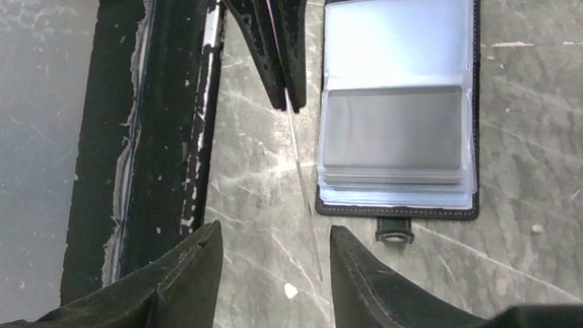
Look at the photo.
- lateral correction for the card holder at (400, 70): right 77 mm
